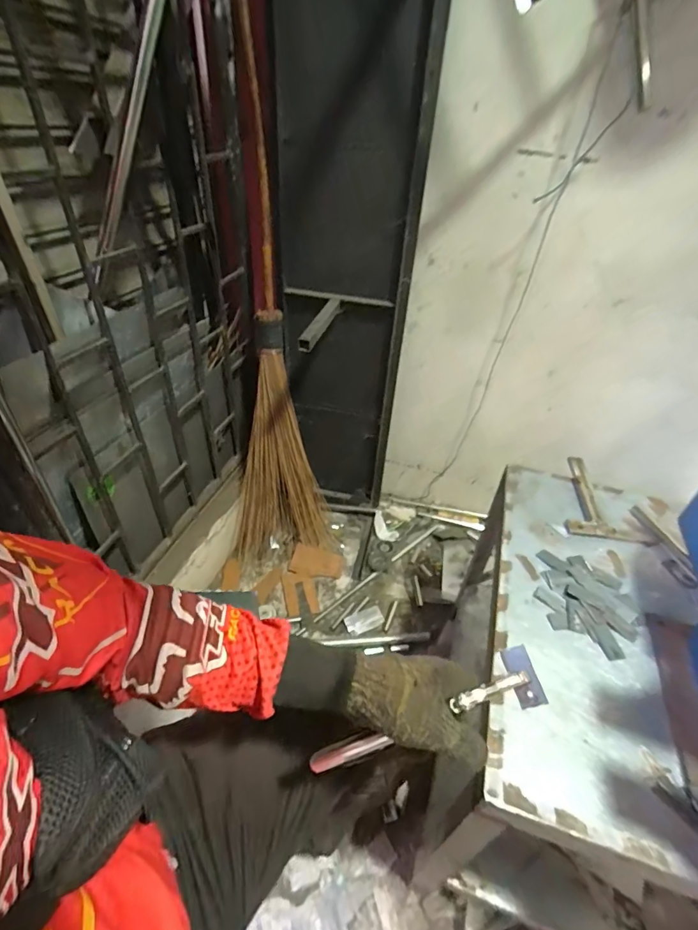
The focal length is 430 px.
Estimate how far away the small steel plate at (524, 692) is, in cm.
38.2
